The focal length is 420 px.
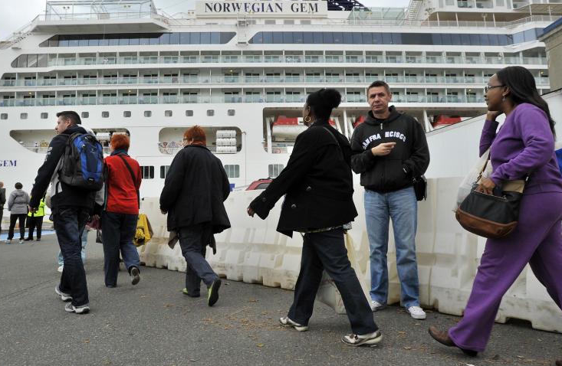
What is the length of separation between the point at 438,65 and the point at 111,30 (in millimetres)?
23069

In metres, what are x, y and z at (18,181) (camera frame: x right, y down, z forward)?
(-16.05, -0.13, 25.25)

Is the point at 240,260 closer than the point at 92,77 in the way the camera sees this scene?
Yes

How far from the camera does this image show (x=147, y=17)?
28.2 meters

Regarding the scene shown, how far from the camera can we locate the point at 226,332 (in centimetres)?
303

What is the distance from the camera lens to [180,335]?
2.96m

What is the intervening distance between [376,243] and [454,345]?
1242 mm

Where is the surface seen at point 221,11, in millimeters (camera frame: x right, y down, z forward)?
(-4395, -12804, 30443)

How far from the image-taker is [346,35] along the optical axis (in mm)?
29509

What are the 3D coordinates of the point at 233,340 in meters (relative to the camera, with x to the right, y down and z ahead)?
(-0.32, 1.06, 2.85)

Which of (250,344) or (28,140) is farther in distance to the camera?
(28,140)

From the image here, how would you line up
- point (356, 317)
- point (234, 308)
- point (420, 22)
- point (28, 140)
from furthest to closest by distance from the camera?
point (420, 22)
point (28, 140)
point (234, 308)
point (356, 317)

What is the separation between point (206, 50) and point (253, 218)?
25139mm

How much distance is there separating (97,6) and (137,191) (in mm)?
29425

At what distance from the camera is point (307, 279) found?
9.86 ft

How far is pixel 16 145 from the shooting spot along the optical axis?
25404 mm

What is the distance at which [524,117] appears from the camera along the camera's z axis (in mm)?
2320

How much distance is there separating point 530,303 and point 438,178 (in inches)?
46.8

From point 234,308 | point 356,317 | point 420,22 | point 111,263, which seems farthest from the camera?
point 420,22

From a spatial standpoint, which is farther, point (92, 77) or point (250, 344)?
point (92, 77)

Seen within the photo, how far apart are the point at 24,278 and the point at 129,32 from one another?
88.8 ft

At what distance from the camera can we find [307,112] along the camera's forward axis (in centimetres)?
301

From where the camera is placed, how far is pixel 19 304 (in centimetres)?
399
